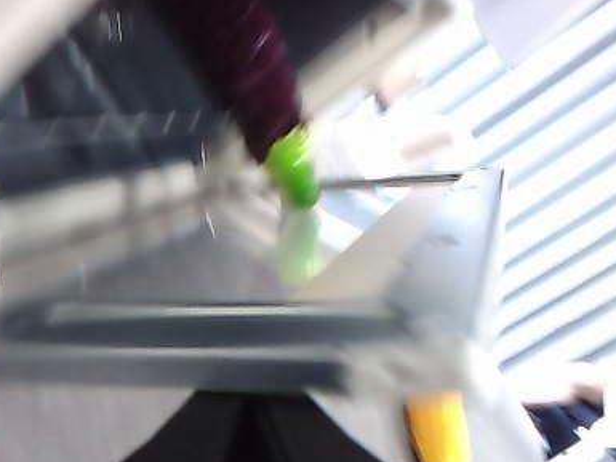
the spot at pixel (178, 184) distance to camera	16 in
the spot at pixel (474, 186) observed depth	9 in
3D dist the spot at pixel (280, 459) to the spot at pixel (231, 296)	14 in
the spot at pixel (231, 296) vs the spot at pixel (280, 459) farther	the spot at pixel (231, 296)
